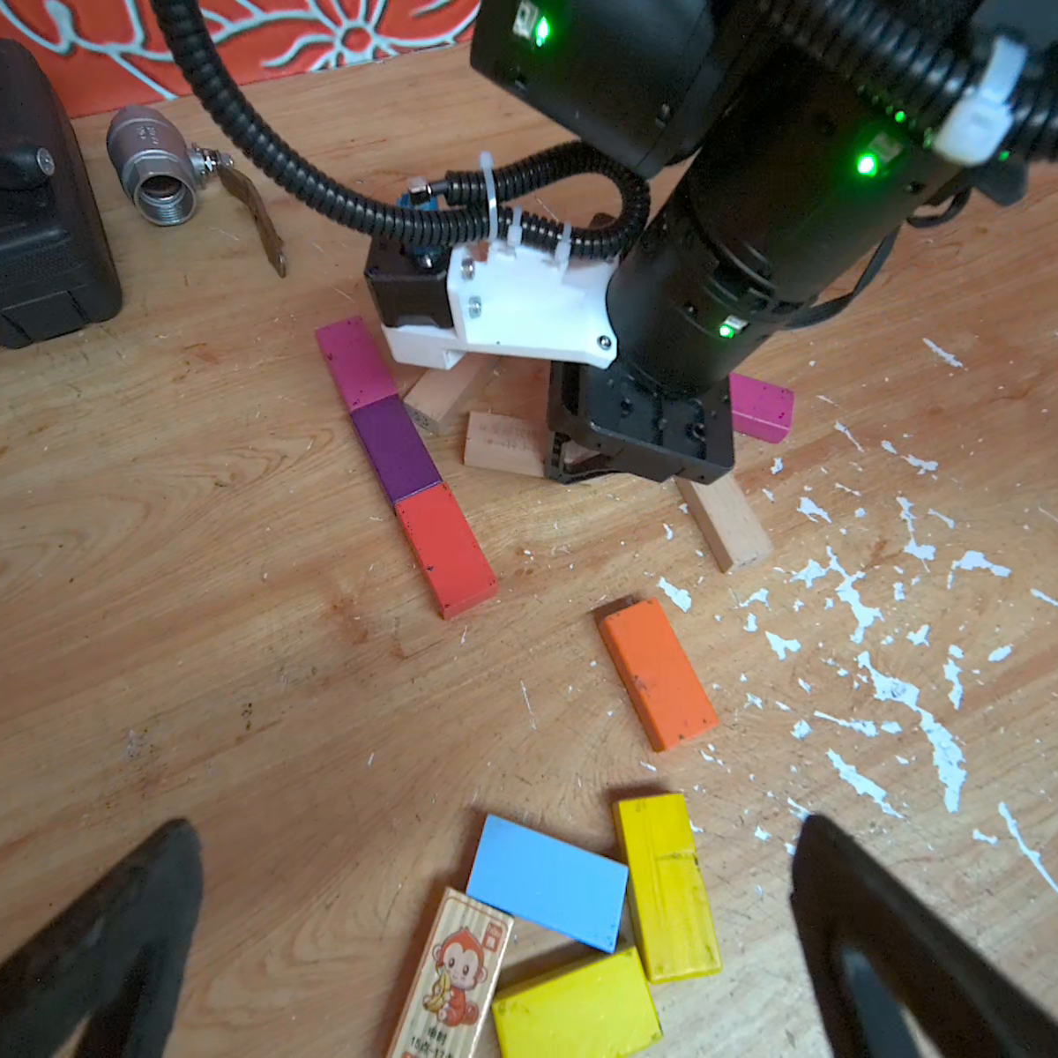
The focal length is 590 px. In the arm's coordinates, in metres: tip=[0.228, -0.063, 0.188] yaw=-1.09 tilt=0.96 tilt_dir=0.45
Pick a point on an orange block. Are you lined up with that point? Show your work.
Orange block: pixel (657, 673)
Where the gripper would land, going straight down: (478, 850)
Offset right in the image: about 0.081 m
Offset up in the image: about 0.067 m
Image right, in the arm's axes = (cos(yaw), sin(yaw)) = (cos(-1.09), sin(-1.09)) = (0.462, -0.887)
Image up, in the arm's axes = (-sin(yaw), cos(yaw)) = (0.887, 0.462)
Move = offset right * image right + offset up * image up = 0.081 * (0.462, -0.887) + 0.067 * (0.887, 0.462) = (0.097, -0.041) m
Target = tip + move = (0.228, -0.063) + (0.097, -0.041) = (0.325, -0.104) m
Length of the move = sqrt(0.097^2 + (-0.041)^2) = 0.105 m
Lined up (within 0.02 m)? 0.105 >= 0.02, so no
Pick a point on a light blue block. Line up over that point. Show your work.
Light blue block: pixel (547, 880)
Where the gripper would land, going straight down: (478, 850)
Offset right in the image: about 0.028 m
Offset up in the image: about -0.010 m
Image right, in the arm's axes = (cos(yaw), sin(yaw)) = (cos(-1.09), sin(-1.09)) = (0.462, -0.887)
Image up, in the arm's axes = (-sin(yaw), cos(yaw)) = (0.887, 0.462)
Move = offset right * image right + offset up * image up = 0.028 * (0.462, -0.887) + (-0.010) * (0.887, 0.462) = (0.004, -0.029) m
Target = tip + move = (0.228, -0.063) + (0.004, -0.029) = (0.232, -0.092) m
Length of the move = sqrt(0.004^2 + (-0.029)^2) = 0.029 m
Lined up already (within 0.02 m)? 0.029 >= 0.02, so no
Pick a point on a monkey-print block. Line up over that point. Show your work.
Monkey-print block: pixel (452, 975)
Where the gripper would land, going straight down: (478, 850)
Offset right in the image: about -0.009 m
Offset up in the image: about -0.039 m
Image right, in the arm's axes = (cos(yaw), sin(yaw)) = (cos(-1.09), sin(-1.09)) = (0.462, -0.887)
Image up, in the arm's axes = (-sin(yaw), cos(yaw)) = (0.887, 0.462)
Move = offset right * image right + offset up * image up = -0.009 * (0.462, -0.887) + (-0.039) * (0.887, 0.462) = (-0.039, -0.010) m
Target = tip + move = (0.228, -0.063) + (-0.039, -0.010) = (0.189, -0.073) m
Length of the move = sqrt((-0.039)^2 + (-0.010)^2) = 0.040 m
Lined up already (within 0.02 m)? 0.040 >= 0.02, so no
